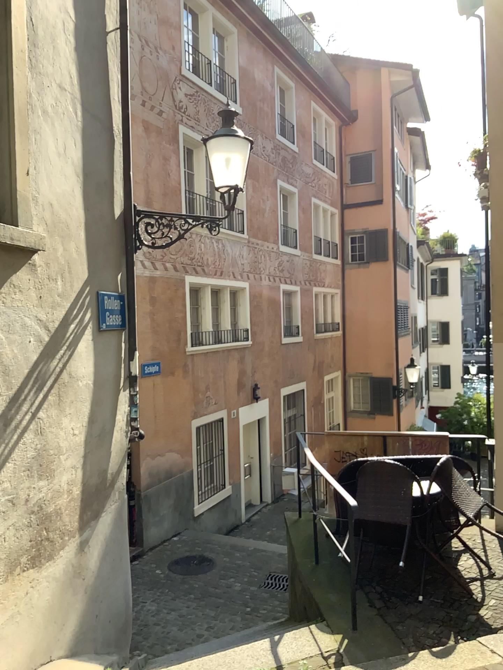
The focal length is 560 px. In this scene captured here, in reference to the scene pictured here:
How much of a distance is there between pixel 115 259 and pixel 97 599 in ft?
9.08

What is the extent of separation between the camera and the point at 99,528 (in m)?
4.45

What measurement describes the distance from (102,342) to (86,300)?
1.38ft

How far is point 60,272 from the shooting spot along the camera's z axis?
3.73 m

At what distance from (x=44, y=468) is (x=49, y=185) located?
182 cm

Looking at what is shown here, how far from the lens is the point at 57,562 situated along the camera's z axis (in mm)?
3713

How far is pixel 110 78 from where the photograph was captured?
466 cm

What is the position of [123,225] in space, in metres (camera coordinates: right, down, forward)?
(-1.11, -0.93, 4.78)

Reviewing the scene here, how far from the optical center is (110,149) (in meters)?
4.61

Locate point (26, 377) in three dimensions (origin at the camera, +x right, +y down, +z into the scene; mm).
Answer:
(-1352, 262, 3336)

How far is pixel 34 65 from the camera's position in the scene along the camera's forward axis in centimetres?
351

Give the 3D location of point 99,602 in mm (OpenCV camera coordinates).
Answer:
(-1249, 2198, 4559)

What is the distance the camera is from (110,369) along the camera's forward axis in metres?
4.56

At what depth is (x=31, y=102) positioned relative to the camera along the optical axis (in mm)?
3457

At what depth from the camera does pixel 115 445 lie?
4.70 meters
